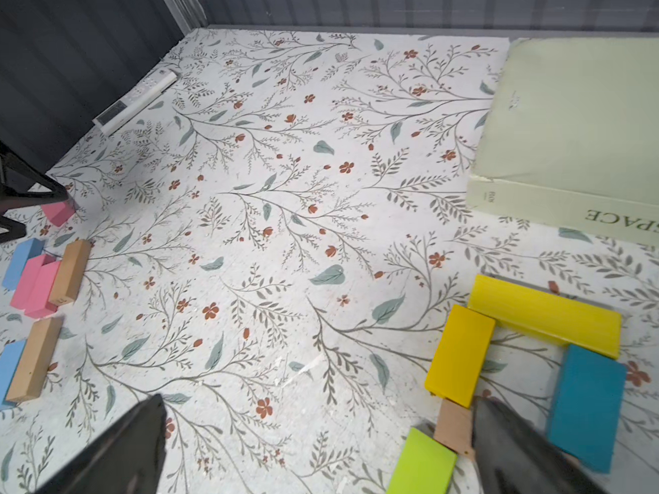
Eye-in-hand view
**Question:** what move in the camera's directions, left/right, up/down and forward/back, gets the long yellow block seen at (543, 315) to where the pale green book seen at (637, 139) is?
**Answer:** Right 3.3 inches, up 4.7 inches, forward 0.8 inches.

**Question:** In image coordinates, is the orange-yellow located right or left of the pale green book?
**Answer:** Left.

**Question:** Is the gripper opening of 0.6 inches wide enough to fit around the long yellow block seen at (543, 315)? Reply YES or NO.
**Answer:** NO.

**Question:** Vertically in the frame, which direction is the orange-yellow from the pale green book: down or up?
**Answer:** Down.

